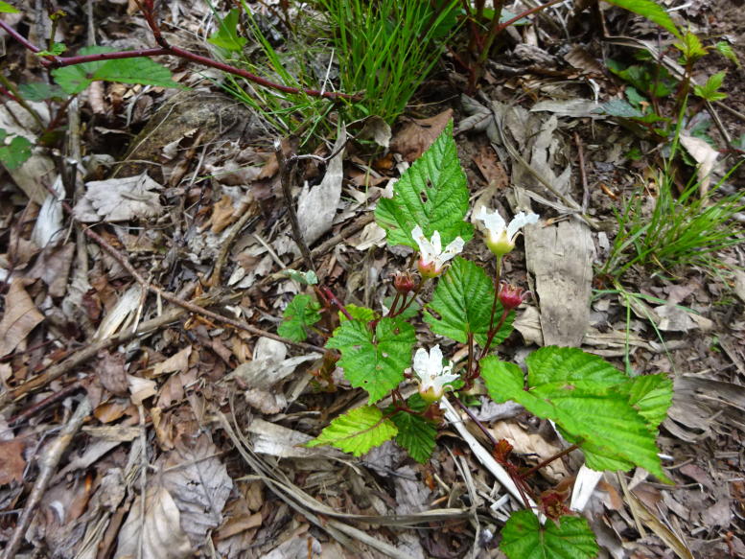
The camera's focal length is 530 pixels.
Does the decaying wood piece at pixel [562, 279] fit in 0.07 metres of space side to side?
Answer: yes
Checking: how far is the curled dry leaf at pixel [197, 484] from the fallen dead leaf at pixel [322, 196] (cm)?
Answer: 20.8 centimetres
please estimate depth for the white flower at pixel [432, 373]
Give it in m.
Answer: 0.262 metres
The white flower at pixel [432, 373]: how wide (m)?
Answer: 0.025 metres
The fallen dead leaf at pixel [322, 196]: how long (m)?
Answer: 0.087 metres
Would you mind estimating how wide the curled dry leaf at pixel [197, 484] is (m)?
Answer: 0.041 metres
